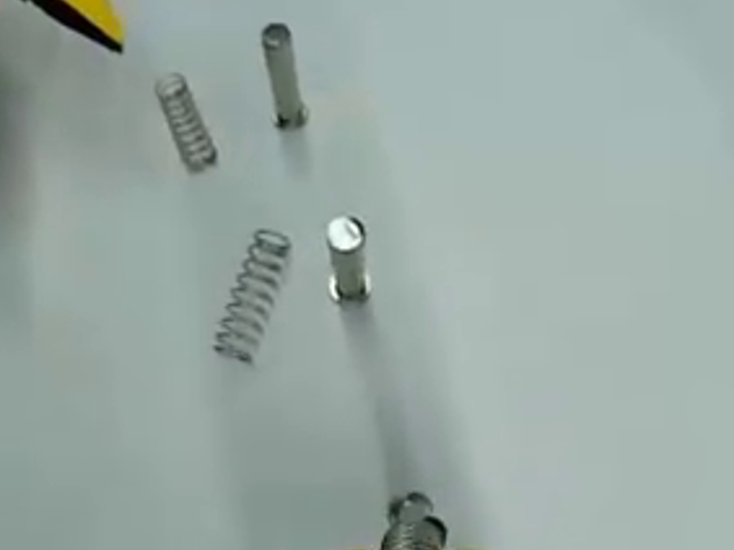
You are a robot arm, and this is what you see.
Query: How far back from the lens is the surface at (149, 47) (mm)? Number only.
Result: 265
Query: How far back from the lens is the surface at (600, 299) (mm)? Number only.
Result: 223
Query: How far back from the lens is the surface at (226, 294) (mm)? Number only.
Result: 221
Query: How far back from the lens is the surface at (400, 149) (mm)? Number only.
Result: 245
Query: How far back from the lens is the surface at (457, 37) (mm)? Number only.
Result: 268
